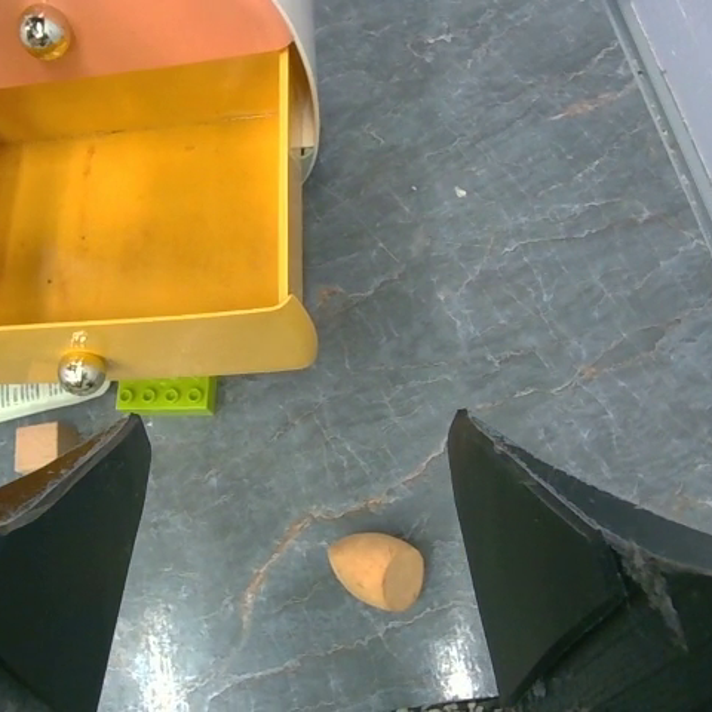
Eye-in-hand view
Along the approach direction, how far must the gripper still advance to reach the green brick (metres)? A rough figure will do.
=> 0.17m
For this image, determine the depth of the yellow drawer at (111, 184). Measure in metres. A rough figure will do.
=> 0.39m
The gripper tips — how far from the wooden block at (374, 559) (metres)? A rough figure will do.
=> 0.23m
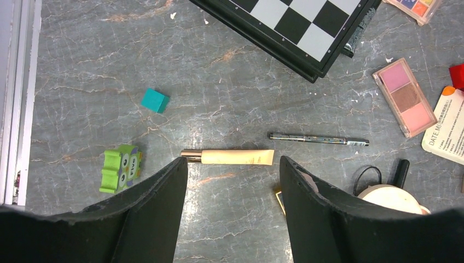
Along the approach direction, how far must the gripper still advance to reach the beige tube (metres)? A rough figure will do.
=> 0.10m
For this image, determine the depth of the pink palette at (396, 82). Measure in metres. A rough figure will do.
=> 0.33m
